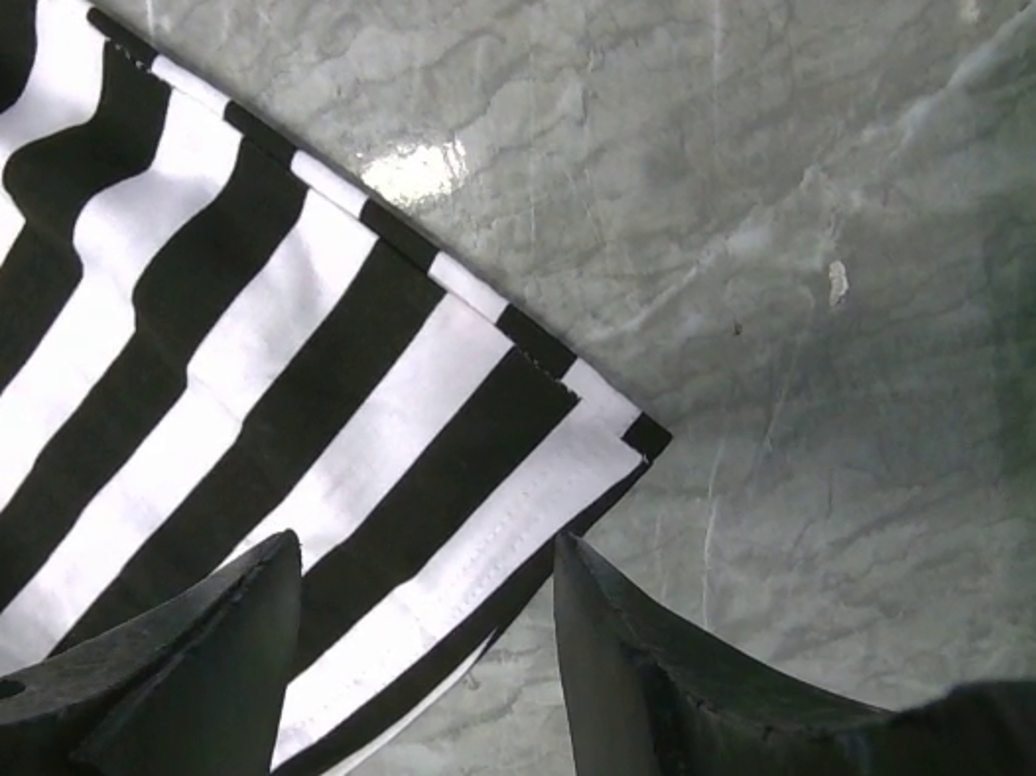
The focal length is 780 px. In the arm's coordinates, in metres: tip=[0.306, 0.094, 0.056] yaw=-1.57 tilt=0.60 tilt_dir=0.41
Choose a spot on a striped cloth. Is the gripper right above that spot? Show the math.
Striped cloth: at (123, 343)
Spot straight below the gripper: (478, 476)
Offset right in the image: about -0.095 m
Offset up in the image: about 0.029 m
Image right, in the arm's axes = (cos(yaw), sin(yaw)) = (cos(-1.57), sin(-1.57)) = (0.001, -1.000)
Image up, in the arm's axes = (-sin(yaw), cos(yaw)) = (1.000, 0.001)
Move = offset right * image right + offset up * image up = -0.095 * (0.001, -1.000) + 0.029 * (1.000, 0.001) = (0.029, 0.095) m
New position = tip + move = (0.306, 0.094) + (0.029, 0.095) = (0.335, 0.189) m
Length of the move = sqrt(0.029^2 + 0.095^2) = 0.099 m
Lined up (within 0.02 m)? 0.099 >= 0.02, so no
